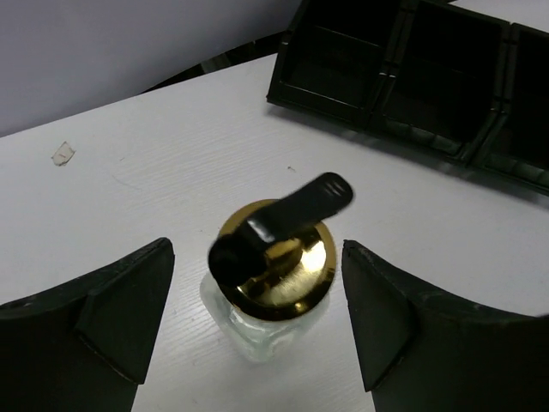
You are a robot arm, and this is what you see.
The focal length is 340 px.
From where the picture was taken, the point at (x=354, y=299) is about 0.125m away.
Measured from the camera, the point at (x=15, y=70) sits behind the point at (x=144, y=348) by 0.238m.
In camera coordinates, the point at (x=396, y=389) has a depth of 0.085m.
The actual distance between the point at (x=144, y=348) and the point at (x=15, y=70) is close to 0.381m.
The point at (x=449, y=219) and the point at (x=125, y=292) sit about 0.379m from each other.
The real-world distance between the point at (x=114, y=118) and the point at (x=396, y=389) is approximately 0.425m.
The distance from the camera to the point at (x=449, y=219) is 0.383m.
